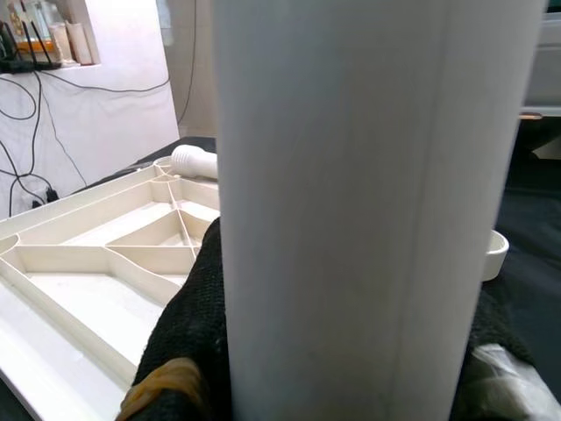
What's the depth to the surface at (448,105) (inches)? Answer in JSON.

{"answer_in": 1.7}

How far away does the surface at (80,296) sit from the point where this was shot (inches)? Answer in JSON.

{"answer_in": 11.4}

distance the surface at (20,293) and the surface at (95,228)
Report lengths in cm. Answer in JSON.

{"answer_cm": 12.3}

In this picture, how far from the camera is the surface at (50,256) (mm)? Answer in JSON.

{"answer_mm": 323}

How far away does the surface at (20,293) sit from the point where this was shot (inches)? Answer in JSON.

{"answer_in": 11.4}

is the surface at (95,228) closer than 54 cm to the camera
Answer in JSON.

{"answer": true}

